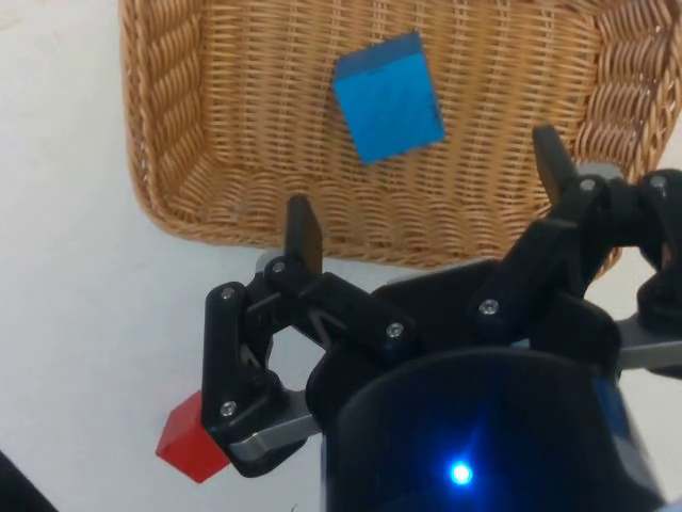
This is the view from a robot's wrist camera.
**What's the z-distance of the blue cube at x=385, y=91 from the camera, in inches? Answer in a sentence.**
The depth of the blue cube at x=385, y=91 is 13.6 in.

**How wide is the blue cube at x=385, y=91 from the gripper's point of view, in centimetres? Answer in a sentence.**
The blue cube at x=385, y=91 is approximately 5.0 cm in width.

